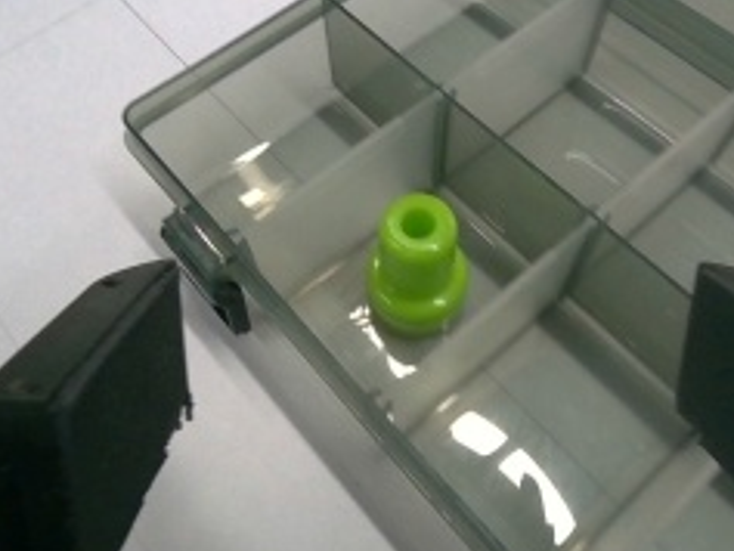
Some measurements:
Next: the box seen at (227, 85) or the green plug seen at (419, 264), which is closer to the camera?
green plug

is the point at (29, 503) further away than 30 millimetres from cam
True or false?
true

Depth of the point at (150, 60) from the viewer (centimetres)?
23.1

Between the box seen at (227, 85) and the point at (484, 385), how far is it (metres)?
0.104

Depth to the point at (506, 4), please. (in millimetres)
231

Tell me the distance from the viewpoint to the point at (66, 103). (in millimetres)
224

